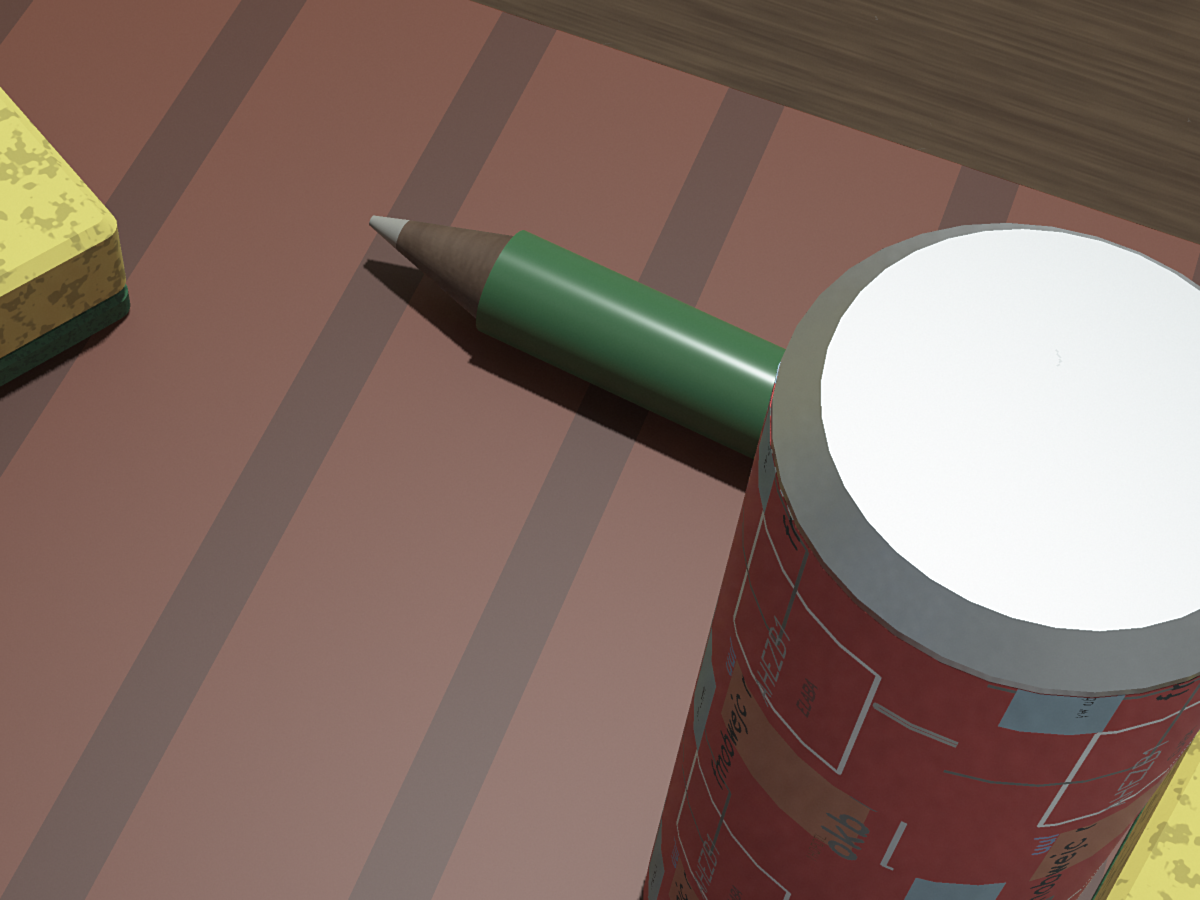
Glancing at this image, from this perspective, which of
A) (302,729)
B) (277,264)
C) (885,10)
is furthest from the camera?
(885,10)

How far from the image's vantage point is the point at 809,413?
201 millimetres

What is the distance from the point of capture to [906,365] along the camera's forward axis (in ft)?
0.667

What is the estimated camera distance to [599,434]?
0.357 metres

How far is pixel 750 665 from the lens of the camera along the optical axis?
22.3 centimetres

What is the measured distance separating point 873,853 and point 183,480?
15.7 centimetres

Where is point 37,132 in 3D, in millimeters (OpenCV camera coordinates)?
(-92, -52, 353)

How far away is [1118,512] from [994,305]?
2.5 cm

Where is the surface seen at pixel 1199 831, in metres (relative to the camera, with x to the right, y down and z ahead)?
(0.081, 0.051, 0.291)

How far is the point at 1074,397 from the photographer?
0.203 metres

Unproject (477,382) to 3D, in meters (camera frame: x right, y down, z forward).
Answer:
(-0.021, -0.011, 0.361)

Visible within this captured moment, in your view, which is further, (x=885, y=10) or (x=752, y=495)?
(x=885, y=10)

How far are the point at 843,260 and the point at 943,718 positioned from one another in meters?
0.192

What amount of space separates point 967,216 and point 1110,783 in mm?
194

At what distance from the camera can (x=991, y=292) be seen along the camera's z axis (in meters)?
0.209

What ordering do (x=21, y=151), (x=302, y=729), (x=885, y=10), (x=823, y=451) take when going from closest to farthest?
(x=823, y=451), (x=302, y=729), (x=21, y=151), (x=885, y=10)

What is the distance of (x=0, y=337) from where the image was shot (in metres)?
0.343

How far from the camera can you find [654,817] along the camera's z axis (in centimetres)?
32.1

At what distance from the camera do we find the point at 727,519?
350mm

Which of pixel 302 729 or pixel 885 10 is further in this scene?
pixel 885 10

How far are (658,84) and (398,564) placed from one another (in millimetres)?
113

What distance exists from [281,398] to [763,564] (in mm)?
162

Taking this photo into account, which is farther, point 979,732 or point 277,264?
point 277,264
